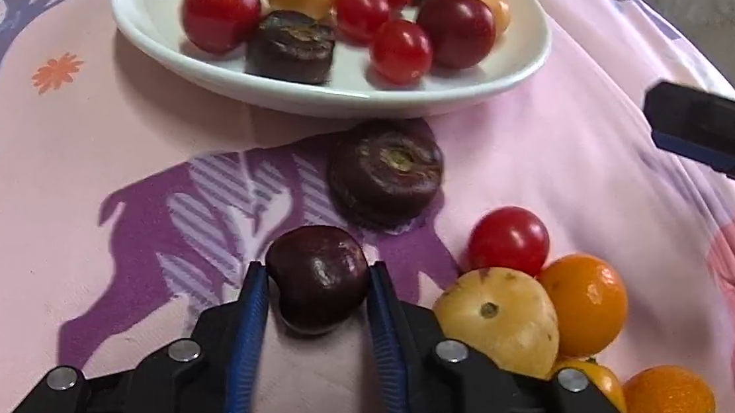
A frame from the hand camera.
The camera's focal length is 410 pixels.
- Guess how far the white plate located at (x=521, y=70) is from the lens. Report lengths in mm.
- Approximately 158 millimeters.
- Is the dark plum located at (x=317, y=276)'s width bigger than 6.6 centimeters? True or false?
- False.
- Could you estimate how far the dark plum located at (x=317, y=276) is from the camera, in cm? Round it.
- Approximately 11 centimeters.
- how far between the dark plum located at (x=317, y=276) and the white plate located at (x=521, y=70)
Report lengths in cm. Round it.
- Approximately 13 centimeters.
